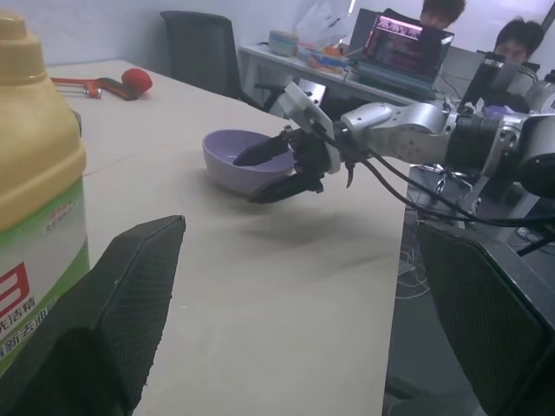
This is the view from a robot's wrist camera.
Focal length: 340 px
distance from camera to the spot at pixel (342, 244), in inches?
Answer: That's 15.6 inches.
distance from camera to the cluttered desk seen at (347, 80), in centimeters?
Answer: 135.1 centimeters, roughly.
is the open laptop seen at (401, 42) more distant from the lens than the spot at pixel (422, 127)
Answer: Yes.
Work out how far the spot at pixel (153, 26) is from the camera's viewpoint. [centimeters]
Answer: 92.1 centimeters, roughly.
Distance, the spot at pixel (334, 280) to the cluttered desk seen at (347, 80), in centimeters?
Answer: 118.5 centimeters or so.
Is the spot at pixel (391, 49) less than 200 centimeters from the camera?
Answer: Yes.
